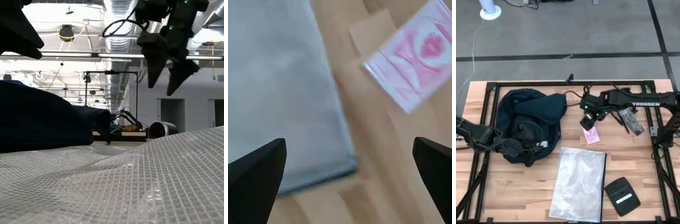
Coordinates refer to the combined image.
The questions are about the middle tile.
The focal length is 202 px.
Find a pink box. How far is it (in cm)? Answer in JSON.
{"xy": [421, 56], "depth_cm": 18.7}
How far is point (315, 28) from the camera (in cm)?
19.5
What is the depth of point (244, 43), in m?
0.196
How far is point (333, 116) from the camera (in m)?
0.202
